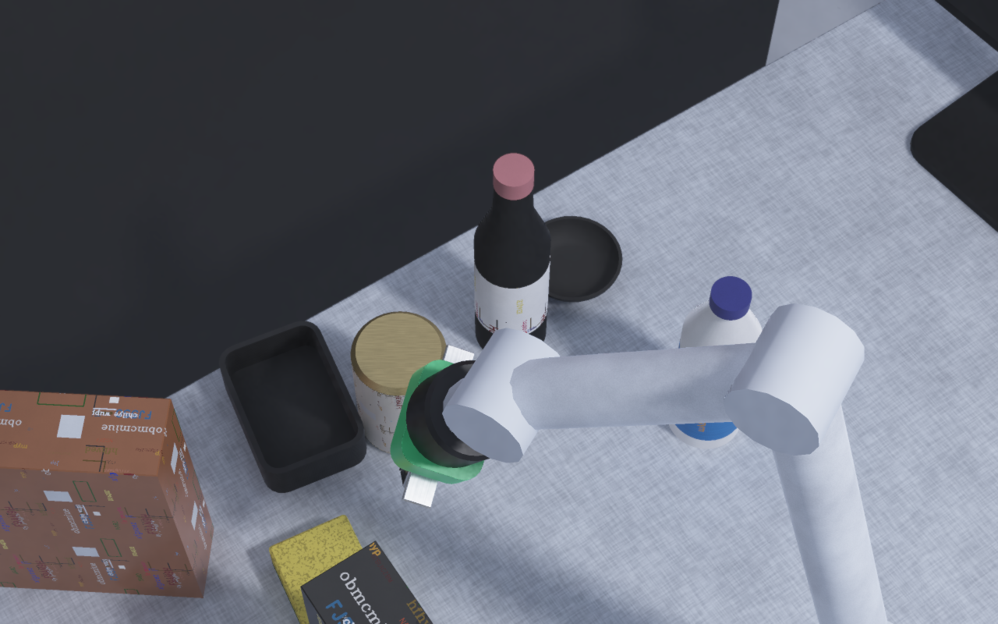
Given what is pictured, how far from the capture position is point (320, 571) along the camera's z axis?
1.322 meters

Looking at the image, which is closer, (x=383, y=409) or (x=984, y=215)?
(x=383, y=409)

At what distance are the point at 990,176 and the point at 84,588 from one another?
0.848 metres

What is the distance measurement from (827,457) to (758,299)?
54.7cm

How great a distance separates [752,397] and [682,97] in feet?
4.823

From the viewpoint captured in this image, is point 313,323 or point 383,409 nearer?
point 383,409

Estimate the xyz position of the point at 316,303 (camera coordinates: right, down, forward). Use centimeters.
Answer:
(-22.7, -1.1, 217.0)

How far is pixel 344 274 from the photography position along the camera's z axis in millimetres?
2156

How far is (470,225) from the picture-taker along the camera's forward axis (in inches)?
88.57

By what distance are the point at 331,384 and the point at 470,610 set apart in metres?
0.227

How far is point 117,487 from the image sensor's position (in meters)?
1.174

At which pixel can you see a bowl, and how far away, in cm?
(582,259), 149.8 cm

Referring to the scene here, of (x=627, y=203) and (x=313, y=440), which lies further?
(x=627, y=203)

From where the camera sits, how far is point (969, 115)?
157.3 cm

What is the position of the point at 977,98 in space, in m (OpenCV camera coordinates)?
(0.435, -0.194, 1.582)

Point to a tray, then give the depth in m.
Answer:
(293,406), 1.424 m

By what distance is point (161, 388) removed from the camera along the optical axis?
6.908 feet

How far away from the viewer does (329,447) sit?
1.405m

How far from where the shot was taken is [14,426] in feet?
3.851
